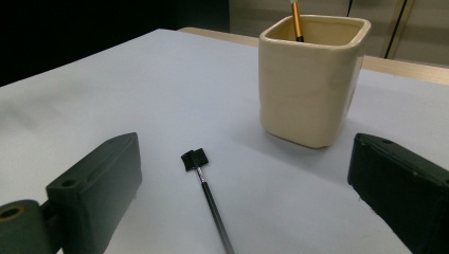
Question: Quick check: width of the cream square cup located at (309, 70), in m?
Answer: The cream square cup located at (309, 70) is roughly 0.086 m across.

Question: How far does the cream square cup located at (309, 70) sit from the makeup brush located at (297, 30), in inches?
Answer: The makeup brush located at (297, 30) and the cream square cup located at (309, 70) sit about 2.8 in from each other.

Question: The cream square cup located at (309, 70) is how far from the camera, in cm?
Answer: The distance from the camera to the cream square cup located at (309, 70) is 18.4 cm.

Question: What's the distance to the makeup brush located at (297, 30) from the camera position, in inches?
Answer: The camera sees the makeup brush located at (297, 30) at a depth of 9.2 in.

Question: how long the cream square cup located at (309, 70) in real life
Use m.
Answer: A ruler laid along the cream square cup located at (309, 70) would read about 0.130 m.

